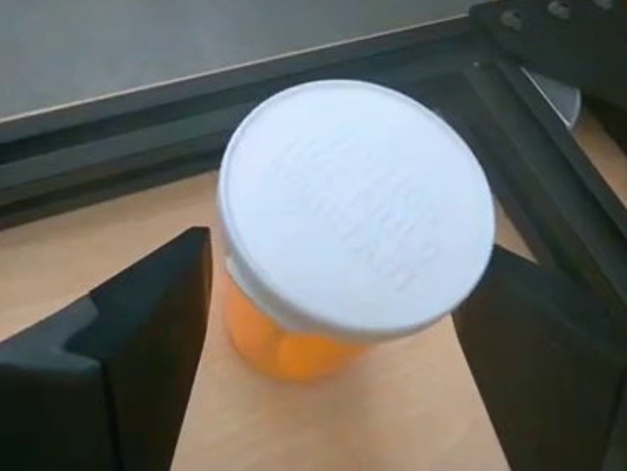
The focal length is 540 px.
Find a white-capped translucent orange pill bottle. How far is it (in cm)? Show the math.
Pixel: (353, 242)
Endpoints: (219, 229), (493, 234)
Apparent span = √((493 − 219)² + (234 − 229)²) = 274 px
True span ≈ 4.1 cm
Depth = focal length × true span / apparent span = 540 × 4.1 / 274 = 8.1 cm
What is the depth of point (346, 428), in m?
0.13
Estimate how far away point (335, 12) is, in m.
1.44
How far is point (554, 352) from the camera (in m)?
0.07
